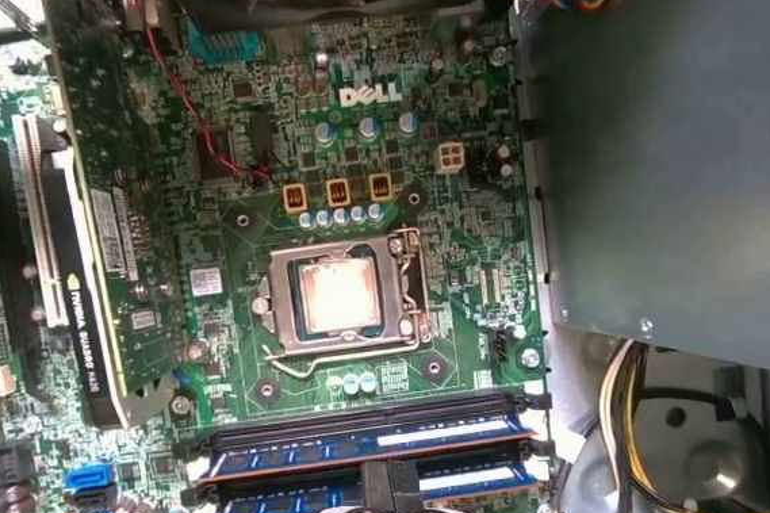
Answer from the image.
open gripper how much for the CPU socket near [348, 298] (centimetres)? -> 5.1 cm wide.
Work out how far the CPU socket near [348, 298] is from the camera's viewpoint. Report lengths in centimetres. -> About 23.1 cm from the camera.
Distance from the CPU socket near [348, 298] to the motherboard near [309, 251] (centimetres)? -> roughly 2.6 cm
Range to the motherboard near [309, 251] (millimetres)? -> Depth: 230 mm.
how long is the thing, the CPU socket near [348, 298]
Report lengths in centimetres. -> Roughly 7.2 cm at its longest.
